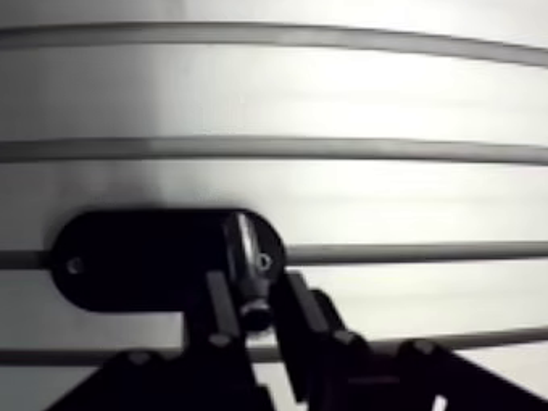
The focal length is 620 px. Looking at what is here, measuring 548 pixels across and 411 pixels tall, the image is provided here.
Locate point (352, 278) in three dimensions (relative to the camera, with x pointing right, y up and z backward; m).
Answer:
(0.038, -0.034, -0.296)

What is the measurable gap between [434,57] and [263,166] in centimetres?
9.7

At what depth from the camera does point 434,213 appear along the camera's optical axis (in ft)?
0.976

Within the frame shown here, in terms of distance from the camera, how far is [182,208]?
0.272 meters

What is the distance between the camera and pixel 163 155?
269mm

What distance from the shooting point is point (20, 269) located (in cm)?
26.3

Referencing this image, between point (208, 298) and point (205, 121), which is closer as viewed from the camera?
point (208, 298)

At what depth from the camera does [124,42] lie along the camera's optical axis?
9.93 inches

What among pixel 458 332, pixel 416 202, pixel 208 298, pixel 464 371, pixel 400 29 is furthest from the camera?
pixel 458 332

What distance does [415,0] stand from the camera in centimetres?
27.2

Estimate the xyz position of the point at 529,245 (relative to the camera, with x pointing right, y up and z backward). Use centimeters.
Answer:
(14.2, -2.0, -32.0)

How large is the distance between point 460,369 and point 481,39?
0.200m

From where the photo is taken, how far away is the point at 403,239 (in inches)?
11.68

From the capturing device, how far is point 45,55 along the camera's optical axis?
0.245m

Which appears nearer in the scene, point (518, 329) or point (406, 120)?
point (406, 120)

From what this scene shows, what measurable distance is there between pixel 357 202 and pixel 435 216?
0.043 meters

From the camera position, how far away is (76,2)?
24.2 centimetres

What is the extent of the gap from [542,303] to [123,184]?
236 millimetres

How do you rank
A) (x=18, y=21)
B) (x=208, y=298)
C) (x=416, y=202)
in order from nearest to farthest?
(x=208, y=298)
(x=18, y=21)
(x=416, y=202)

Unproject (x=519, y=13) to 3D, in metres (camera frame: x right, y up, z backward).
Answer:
(0.127, 0.095, -0.284)

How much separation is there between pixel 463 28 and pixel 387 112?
5.7 cm

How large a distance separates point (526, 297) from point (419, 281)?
2.79 inches

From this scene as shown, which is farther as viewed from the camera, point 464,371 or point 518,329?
point 518,329
